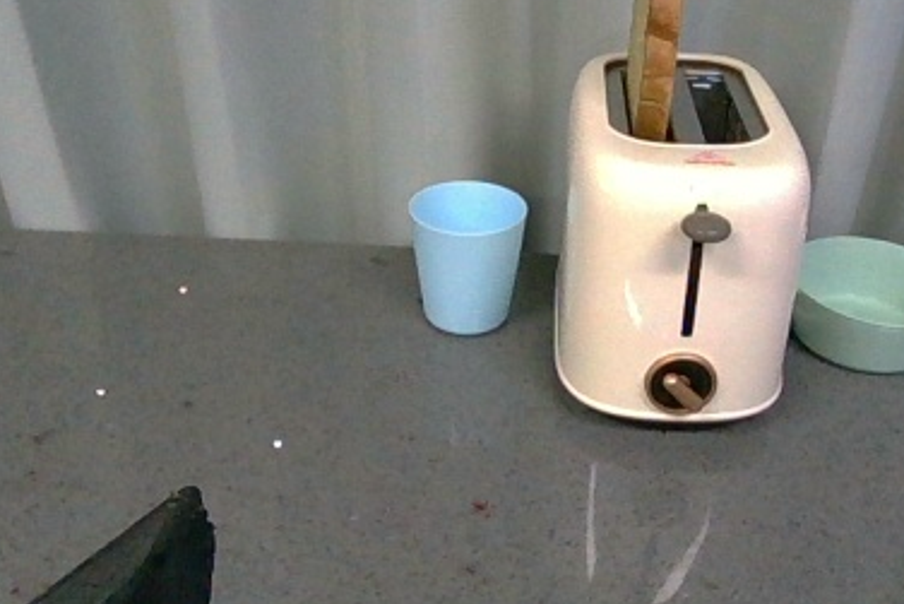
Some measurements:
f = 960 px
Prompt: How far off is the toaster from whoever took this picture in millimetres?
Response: Close to 467 millimetres.

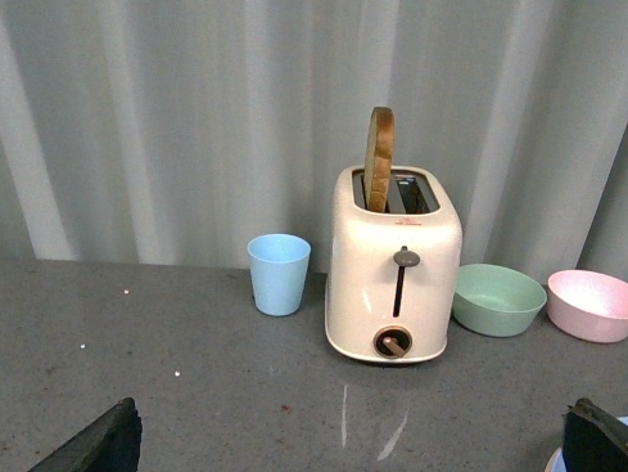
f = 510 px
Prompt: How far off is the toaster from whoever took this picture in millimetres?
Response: Close to 475 millimetres.

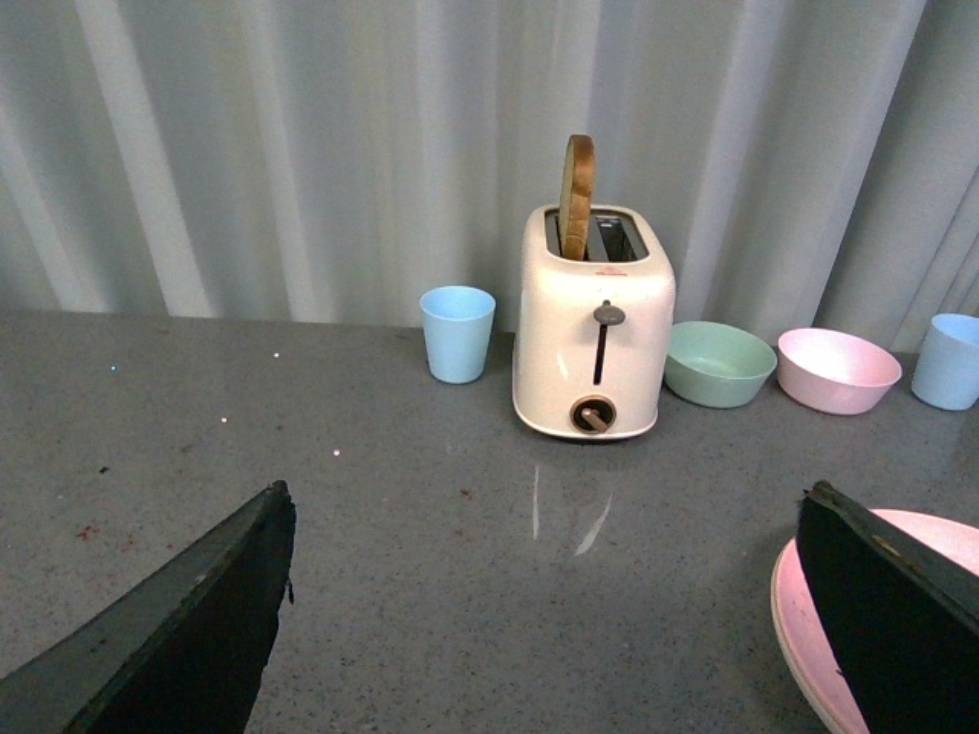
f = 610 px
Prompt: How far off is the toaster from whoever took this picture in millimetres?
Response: Close to 474 millimetres.

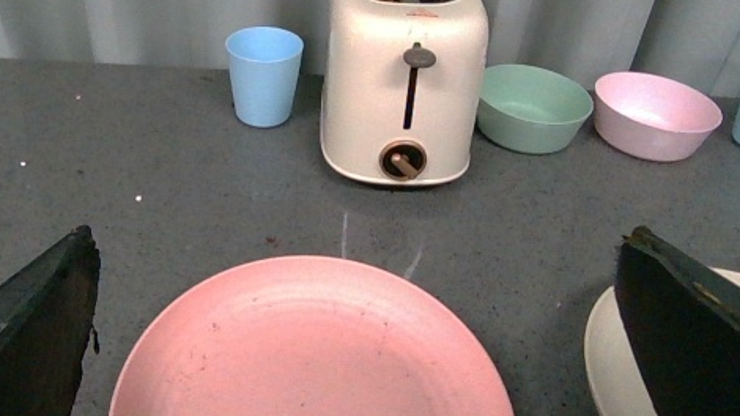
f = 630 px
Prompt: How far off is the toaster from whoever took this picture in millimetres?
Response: Close to 476 millimetres.

